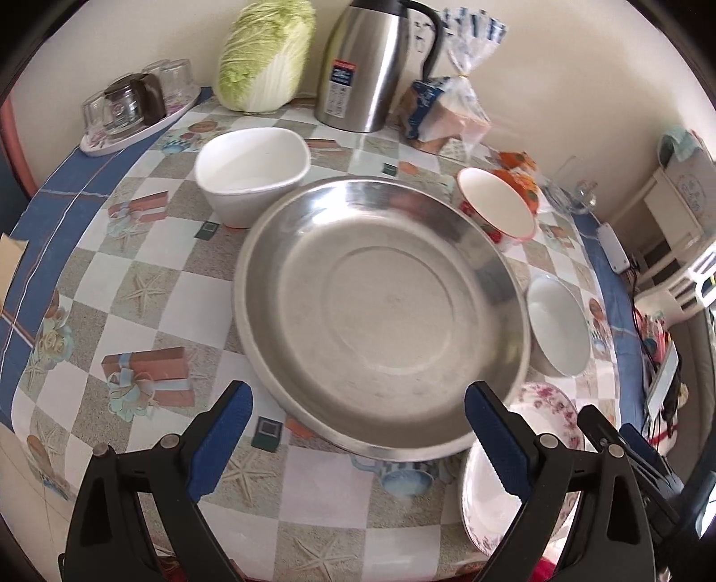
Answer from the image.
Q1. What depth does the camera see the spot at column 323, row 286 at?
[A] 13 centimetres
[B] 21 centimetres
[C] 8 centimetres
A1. B

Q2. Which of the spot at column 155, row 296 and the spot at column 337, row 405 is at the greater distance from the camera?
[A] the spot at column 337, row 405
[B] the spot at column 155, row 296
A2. B

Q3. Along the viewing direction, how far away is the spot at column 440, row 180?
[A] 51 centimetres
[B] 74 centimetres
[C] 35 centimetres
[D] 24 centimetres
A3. C

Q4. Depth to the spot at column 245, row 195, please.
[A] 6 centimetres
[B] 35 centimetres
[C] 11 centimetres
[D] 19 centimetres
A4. D

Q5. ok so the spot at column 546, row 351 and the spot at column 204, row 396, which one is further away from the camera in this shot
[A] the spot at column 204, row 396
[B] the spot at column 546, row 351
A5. B

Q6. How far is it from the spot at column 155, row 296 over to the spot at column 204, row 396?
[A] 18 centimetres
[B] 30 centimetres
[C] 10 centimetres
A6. C

